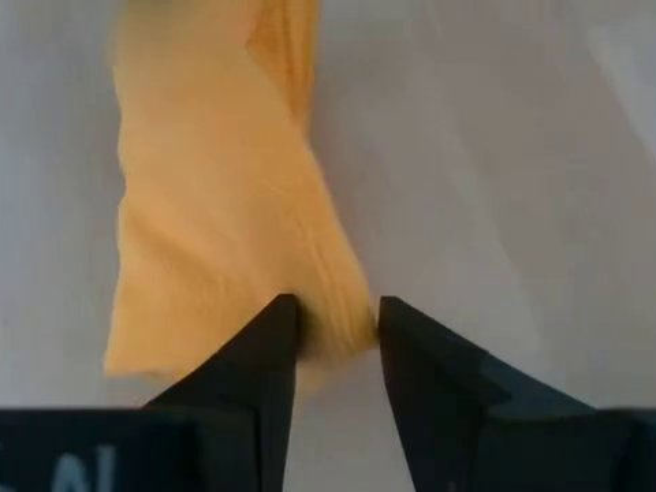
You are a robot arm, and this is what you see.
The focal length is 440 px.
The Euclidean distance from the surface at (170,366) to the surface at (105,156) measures 87 millimetres.
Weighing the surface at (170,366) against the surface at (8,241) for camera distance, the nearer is the surface at (170,366).
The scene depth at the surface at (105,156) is 166 millimetres.
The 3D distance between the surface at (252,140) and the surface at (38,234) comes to 95 millimetres.
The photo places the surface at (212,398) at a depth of 58 millimetres.
